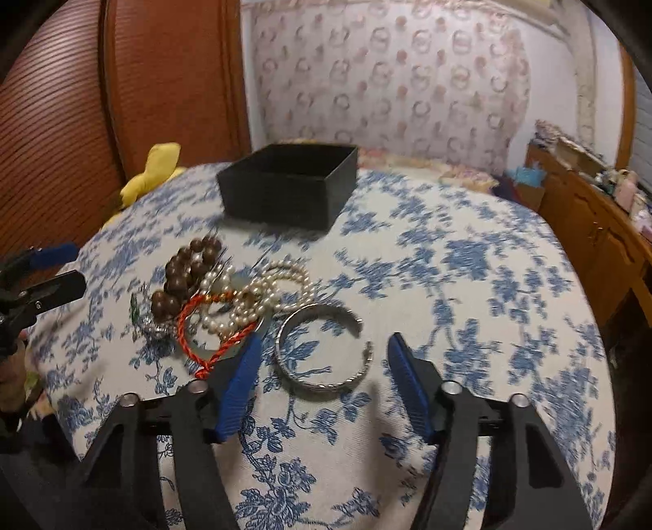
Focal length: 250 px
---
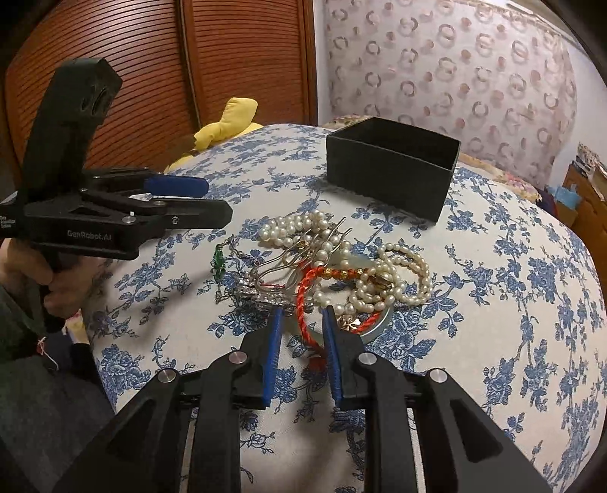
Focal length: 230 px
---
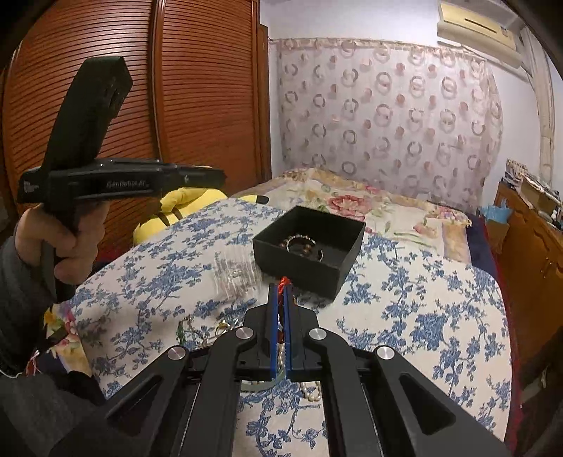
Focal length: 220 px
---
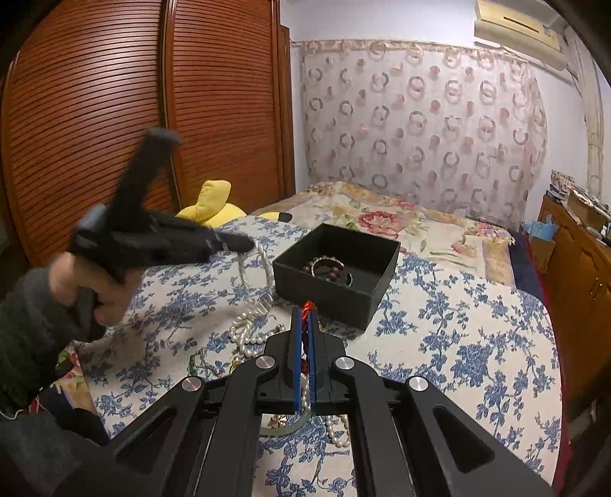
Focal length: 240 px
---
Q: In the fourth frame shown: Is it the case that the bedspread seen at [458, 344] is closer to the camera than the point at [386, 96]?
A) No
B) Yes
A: B
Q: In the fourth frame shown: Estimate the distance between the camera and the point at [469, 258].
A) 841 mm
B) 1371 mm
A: A
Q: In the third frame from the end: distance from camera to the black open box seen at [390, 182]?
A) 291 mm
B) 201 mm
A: B
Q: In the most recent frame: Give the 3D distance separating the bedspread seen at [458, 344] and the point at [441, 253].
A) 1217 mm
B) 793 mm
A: B
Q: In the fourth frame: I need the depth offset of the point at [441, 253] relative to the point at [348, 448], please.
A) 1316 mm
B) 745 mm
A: B
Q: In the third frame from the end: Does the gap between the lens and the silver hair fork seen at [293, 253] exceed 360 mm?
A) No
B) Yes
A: A
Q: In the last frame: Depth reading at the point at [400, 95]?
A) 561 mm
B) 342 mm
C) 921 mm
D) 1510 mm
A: D
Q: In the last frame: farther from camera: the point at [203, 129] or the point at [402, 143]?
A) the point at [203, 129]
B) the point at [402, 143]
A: B
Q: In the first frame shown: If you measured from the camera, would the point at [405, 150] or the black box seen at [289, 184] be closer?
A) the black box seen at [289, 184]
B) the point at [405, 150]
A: A
